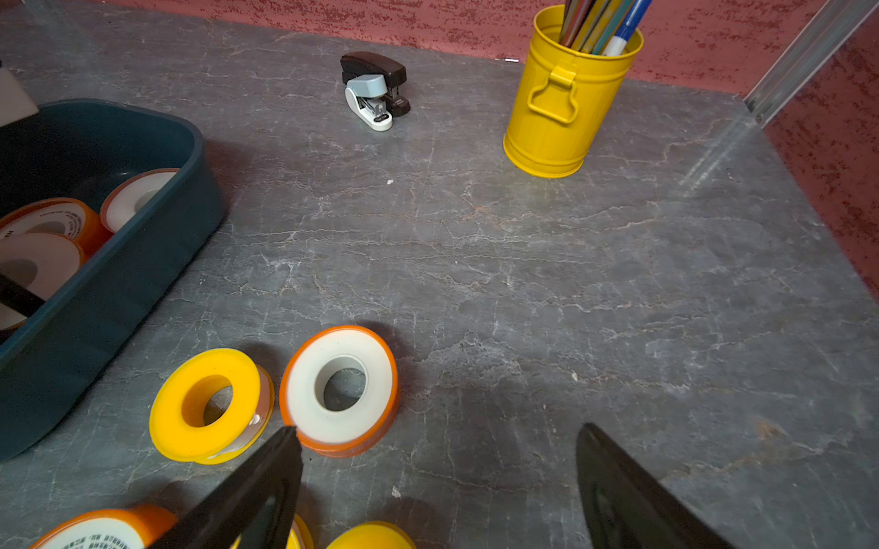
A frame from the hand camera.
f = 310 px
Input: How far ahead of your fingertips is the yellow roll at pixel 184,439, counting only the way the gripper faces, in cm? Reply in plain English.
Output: Only counting the approach direction, the yellow roll at pixel 184,439 is forward of the fingertip plane by 4.9 cm.
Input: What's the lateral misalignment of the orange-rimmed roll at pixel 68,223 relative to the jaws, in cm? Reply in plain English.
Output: Lining my fingers up with the orange-rimmed roll at pixel 68,223 takes a sideways move of 28.3 cm left.
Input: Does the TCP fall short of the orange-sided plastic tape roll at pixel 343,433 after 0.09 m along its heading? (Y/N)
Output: N
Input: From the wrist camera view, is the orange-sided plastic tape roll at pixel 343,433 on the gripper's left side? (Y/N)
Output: Y
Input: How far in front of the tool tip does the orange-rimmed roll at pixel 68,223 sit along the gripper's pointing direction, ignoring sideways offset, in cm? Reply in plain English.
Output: Moving straight along its axis, the tool tip reaches the level of the orange-rimmed roll at pixel 68,223 after 16.1 cm.
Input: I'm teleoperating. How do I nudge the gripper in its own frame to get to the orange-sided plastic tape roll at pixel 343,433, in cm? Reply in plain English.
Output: The hand-frame displacement from the fingertips to the orange-sided plastic tape roll at pixel 343,433 is 5.2 cm left, 6.8 cm down and 5.5 cm forward.
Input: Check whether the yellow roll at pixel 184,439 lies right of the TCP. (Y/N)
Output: N
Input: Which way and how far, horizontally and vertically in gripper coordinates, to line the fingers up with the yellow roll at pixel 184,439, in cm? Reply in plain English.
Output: The sideways and vertical offset from the gripper's axis to the yellow roll at pixel 184,439 is 13.8 cm left and 6.6 cm down.
